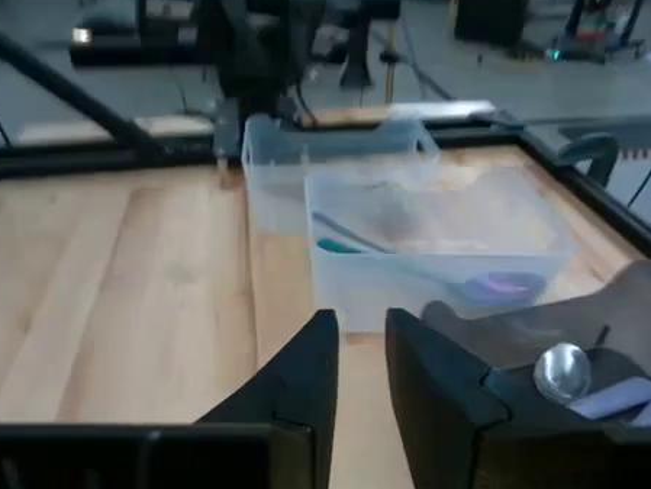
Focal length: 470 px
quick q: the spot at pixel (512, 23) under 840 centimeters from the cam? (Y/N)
Y
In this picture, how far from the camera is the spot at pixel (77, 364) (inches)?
13.8
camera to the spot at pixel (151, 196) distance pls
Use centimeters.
54.9
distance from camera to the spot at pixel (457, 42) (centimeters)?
428.9
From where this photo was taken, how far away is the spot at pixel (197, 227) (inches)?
19.7
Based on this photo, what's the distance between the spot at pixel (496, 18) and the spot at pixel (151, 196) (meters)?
4.235
